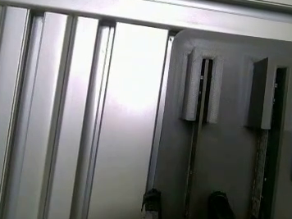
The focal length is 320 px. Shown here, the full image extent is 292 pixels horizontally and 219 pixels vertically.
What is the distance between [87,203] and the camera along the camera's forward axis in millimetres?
182

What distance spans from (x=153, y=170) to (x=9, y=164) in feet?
0.264

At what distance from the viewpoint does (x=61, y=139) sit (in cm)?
18.1

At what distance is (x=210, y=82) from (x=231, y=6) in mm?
58

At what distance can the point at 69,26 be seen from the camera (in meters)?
0.183

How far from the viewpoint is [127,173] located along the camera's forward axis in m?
0.180

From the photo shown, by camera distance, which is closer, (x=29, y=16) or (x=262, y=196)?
(x=262, y=196)

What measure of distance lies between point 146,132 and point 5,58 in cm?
8.9

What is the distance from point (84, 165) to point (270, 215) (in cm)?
10.1

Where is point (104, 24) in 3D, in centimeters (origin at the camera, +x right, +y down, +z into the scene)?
(-2.3, -4.8, 18.4)

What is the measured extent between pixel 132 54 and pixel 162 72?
0.78 inches

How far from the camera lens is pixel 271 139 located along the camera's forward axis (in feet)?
0.517

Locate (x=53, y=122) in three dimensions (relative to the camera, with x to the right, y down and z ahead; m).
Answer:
(-0.051, 0.007, 0.182)

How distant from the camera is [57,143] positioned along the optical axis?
18.1 cm

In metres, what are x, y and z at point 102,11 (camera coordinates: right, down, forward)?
(-0.024, -0.054, 0.180)

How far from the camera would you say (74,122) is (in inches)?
7.14

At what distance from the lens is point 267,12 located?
0.604 feet

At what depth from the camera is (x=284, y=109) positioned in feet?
0.498

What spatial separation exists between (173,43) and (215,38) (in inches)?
0.91
